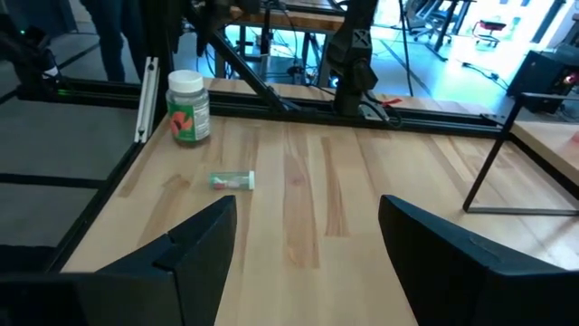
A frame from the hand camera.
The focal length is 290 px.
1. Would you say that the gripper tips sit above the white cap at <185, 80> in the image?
No
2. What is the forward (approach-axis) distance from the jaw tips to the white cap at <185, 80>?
35.1 centimeters
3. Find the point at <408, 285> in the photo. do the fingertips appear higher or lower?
Higher
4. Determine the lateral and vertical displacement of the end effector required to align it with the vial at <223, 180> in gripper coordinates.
10.3 centimeters to the left, 12.0 centimeters down
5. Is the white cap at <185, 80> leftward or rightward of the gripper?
Left
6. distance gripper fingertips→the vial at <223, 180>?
32.8 centimeters
